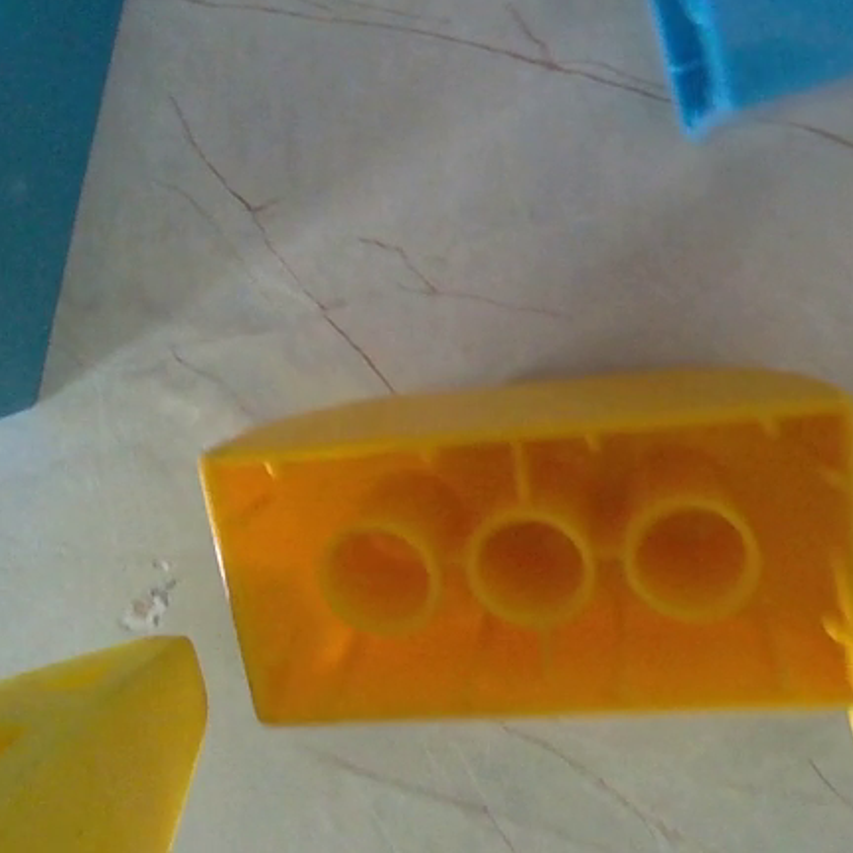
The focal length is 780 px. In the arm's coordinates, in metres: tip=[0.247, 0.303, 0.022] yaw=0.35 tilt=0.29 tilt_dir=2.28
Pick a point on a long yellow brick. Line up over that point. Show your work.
Long yellow brick: pixel (542, 547)
Spot straight below the gripper: (524, 674)
Gap right in the picture ~ 0.003 m
Gap up in the picture ~ 0.019 m
Picture right, in the arm's axes = (cos(yaw), sin(yaw)) = (cos(0.35), sin(0.35)) = (0.939, 0.343)
Picture up, in the arm's axes = (-sin(yaw), cos(yaw)) = (-0.343, 0.939)
Move = gap right * picture right + gap up * picture up = 0.003 * (0.939, 0.343) + 0.019 * (-0.343, 0.939) = (-0.004, 0.019) m
Goal = tip + move = (0.247, 0.303) + (-0.004, 0.019) = (0.243, 0.322) m
Distance to move = sqrt((-0.004)**2 + 0.019**2) = 0.019 m
Lined up before moving (within 0.02 m)? 0.019 < 0.02, so yes
